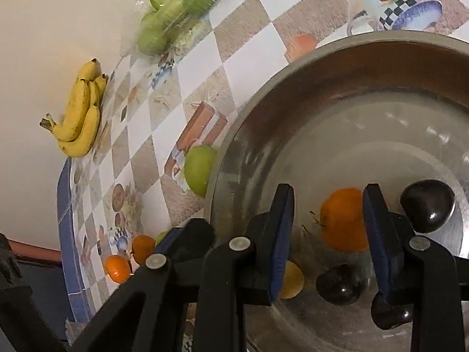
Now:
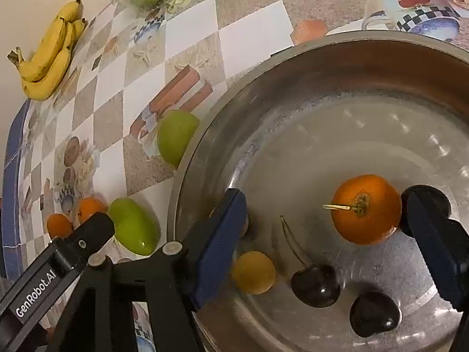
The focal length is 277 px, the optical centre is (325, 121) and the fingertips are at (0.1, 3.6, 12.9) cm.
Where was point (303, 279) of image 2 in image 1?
[324, 281]
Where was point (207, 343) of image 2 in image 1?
[250, 345]
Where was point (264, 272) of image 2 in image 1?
[291, 278]
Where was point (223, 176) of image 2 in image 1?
[248, 197]
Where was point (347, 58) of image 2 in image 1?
[333, 68]
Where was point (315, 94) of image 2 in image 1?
[315, 107]
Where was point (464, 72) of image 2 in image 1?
[445, 58]
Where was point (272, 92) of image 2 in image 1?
[274, 114]
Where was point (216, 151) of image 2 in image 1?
[238, 176]
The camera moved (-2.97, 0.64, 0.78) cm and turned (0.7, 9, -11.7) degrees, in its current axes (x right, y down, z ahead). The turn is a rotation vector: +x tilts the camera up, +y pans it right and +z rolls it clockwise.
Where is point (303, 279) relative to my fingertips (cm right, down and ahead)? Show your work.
Same point in image 1: (324, 281)
Lens distortion: large, but it mostly cancels out here
Corrected for the turn = (324, 281) rotated by (-0.7, -9, 11.7) degrees = (246, 281)
Shift in x = 246 - 303 = -57 px
Pixels from centre = 246 - 325 = -79 px
Depth = (focal length * move right - pixels from centre * move ahead) / shift = (277 * (-2.97) - (-79) * 0.78) / (-57) = (-822.69 - (-61.62)) / (-57) = -761.07 / (-57) = 13.4 cm
Right of the camera ≈ -1.2 cm
Down from the camera ≈ 8.7 cm
From the fingertips = (right, down, depth) - fingertips = (-1.2, 8.7, 13.4) - (0.1, 3.6, 12.9) = (-1.3, 5.1, 0.5) cm
Between the fingers? no
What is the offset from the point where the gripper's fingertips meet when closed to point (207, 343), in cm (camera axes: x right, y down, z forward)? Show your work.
Same point in image 1: (250, 345)
Lens distortion: too large to triangulate
Estimated depth ≈ 11.2 cm
Right of the camera ≈ -6.9 cm
Down from the camera ≈ 13.0 cm
From the fingertips = (right, down, depth) - fingertips = (-6.9, 13.0, 11.2) - (0.1, 3.6, 12.9) = (-7.0, 9.4, -1.7) cm
Between the fingers? no
